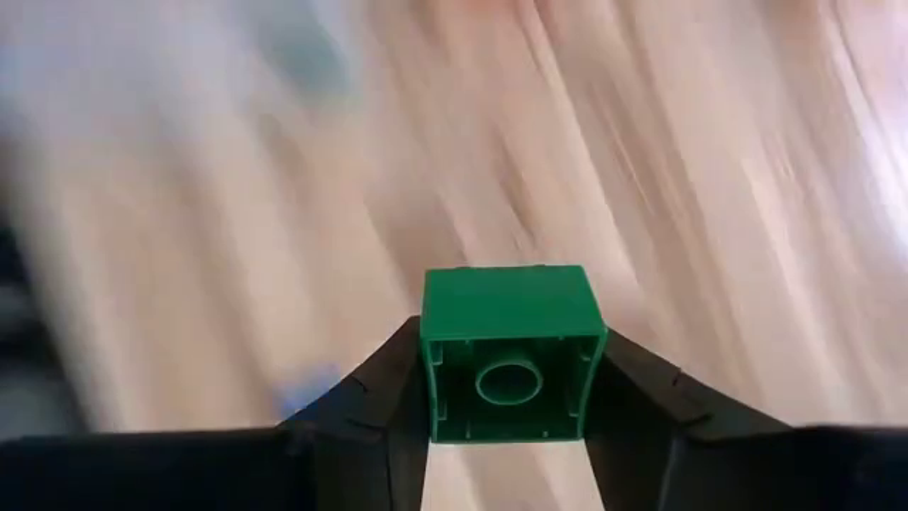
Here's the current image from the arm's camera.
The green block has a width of 32 mm.
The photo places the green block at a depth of 84 mm.
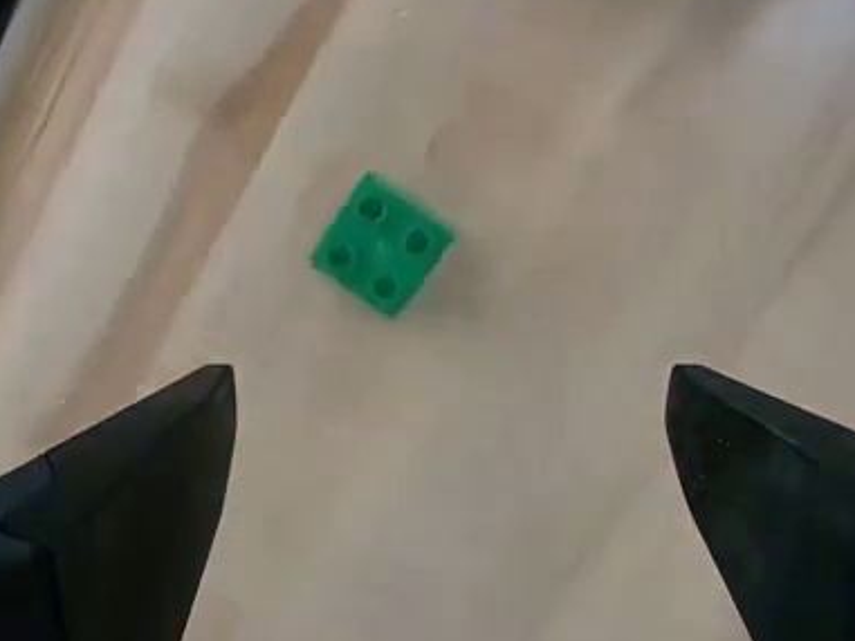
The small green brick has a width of 31 mm.
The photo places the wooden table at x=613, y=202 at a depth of 220 mm.
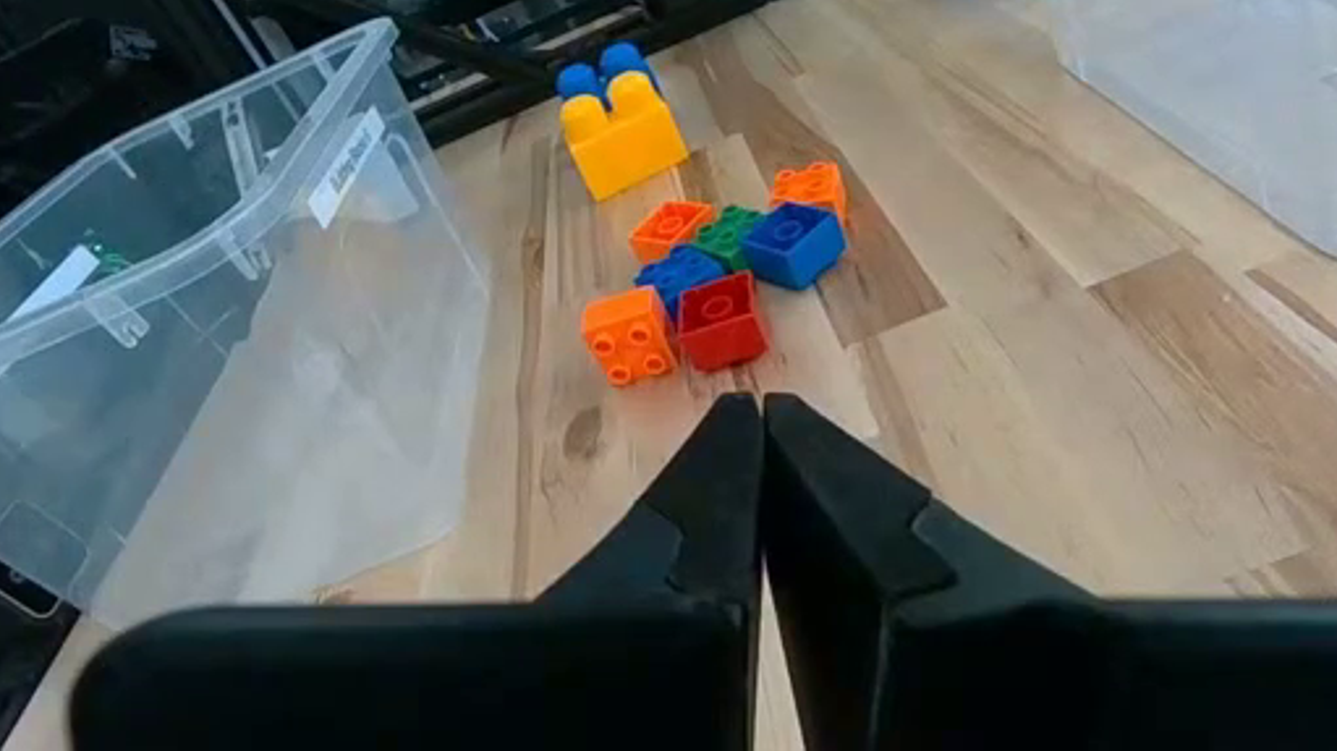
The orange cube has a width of 34 mm.
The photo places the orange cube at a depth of 347 mm.
